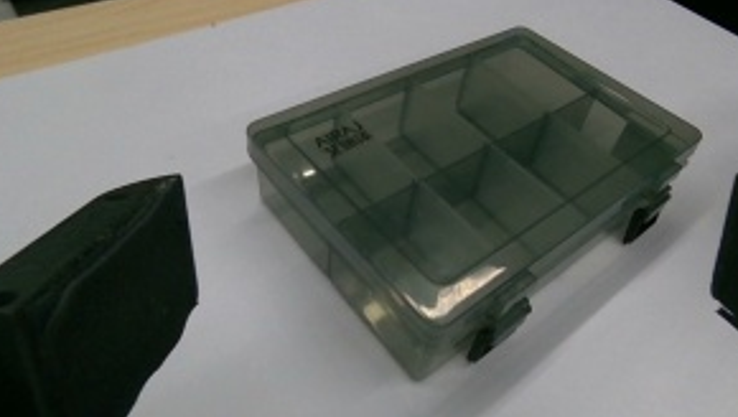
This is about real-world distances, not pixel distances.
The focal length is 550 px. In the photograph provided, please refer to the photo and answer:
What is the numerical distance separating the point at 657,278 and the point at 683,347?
39 millimetres

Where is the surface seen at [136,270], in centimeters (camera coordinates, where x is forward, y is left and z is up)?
(8.0, 3.2, -0.9)

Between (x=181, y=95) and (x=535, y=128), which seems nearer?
(x=535, y=128)

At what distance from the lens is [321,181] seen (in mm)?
241

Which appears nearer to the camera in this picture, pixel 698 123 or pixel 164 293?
pixel 164 293

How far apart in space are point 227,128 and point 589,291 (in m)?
0.218

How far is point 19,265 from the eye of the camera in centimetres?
6.9

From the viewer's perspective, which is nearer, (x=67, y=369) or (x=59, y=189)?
(x=67, y=369)

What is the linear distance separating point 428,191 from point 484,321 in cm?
6.3

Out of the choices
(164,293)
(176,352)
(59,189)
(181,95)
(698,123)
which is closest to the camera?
(164,293)

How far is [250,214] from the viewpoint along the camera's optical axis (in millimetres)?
284

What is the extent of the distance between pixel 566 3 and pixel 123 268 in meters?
0.482

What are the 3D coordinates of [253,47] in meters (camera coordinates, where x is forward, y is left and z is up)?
(0.382, 0.078, 0.110)

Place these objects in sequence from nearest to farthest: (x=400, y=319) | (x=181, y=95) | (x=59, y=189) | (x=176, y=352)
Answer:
1. (x=400, y=319)
2. (x=176, y=352)
3. (x=59, y=189)
4. (x=181, y=95)

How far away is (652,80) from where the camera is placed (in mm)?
403

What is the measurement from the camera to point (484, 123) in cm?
32.5

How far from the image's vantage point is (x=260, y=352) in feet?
0.773

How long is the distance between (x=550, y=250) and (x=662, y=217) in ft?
0.431

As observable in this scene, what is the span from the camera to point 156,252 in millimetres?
86

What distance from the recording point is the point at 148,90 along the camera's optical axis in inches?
13.48

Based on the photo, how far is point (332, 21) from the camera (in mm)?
412

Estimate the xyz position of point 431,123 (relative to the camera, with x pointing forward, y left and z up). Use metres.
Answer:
(0.292, -0.034, 0.045)

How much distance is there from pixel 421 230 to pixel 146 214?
0.152 m
